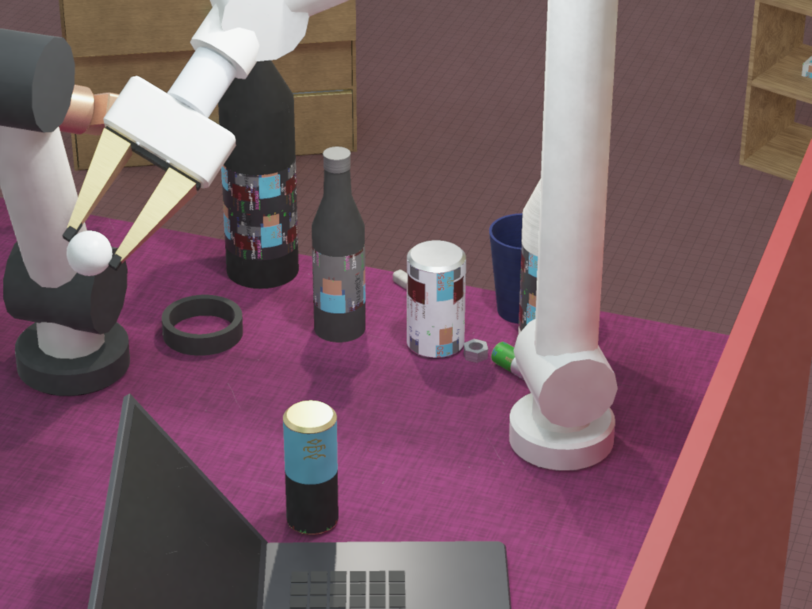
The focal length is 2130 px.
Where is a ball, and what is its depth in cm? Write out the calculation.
Pixel: (89, 253)
Opposite edges: (67, 253), (111, 253)
Size in the image = 111 - 67 = 44 px
Physical size ≈ 4.2 cm
Depth = focal length × physical size / size in the image = 2130 × 4.2 / 44 = 203.3 cm
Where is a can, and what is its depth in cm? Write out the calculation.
Pixel: (311, 467)
Opposite edges: (309, 401), (312, 534)
Size in the image = √((312 - 309)² + (534 - 401)²) = 133 px
Physical size ≈ 14.0 cm
Depth = focal length × physical size / size in the image = 2130 × 14.0 / 133 = 224.2 cm
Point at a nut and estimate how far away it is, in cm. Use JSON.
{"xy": [476, 350], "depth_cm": 241.1}
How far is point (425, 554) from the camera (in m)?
2.107
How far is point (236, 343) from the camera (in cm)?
244.6
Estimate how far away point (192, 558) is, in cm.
196.1
